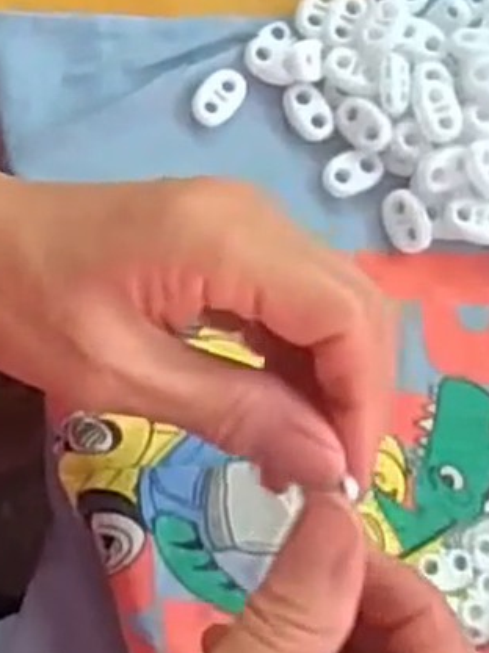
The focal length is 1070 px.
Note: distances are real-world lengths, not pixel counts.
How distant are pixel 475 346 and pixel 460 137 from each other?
0.07 meters

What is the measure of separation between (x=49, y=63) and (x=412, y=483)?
0.20 meters

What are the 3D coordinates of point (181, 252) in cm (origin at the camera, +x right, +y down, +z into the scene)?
(-1.5, -1.8, 25.7)

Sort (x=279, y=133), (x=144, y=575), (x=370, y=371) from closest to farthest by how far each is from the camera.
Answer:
1. (x=370, y=371)
2. (x=144, y=575)
3. (x=279, y=133)

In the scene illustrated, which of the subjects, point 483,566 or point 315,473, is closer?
point 315,473

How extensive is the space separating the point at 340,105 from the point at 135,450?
0.468ft

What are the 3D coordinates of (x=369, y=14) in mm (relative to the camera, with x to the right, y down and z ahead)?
(45, -113, 383)

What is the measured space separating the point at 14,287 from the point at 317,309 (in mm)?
75

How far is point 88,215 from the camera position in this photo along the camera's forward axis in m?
0.27

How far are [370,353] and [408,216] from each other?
13.0 centimetres

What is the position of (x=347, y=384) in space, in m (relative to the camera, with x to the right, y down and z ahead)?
(0.024, 0.013, 0.262)

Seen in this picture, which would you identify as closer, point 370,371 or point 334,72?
point 370,371

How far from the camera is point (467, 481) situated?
0.38 meters

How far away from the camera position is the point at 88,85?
0.38 m

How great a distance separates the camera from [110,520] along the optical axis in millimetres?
358

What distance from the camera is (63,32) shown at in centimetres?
37.9

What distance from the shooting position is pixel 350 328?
0.26 m

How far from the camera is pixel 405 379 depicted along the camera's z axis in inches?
14.85

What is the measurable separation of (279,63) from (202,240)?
150mm

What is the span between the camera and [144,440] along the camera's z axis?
36.0 cm

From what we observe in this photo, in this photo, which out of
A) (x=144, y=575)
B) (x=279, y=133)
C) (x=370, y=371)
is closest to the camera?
(x=370, y=371)

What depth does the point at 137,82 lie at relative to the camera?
381mm
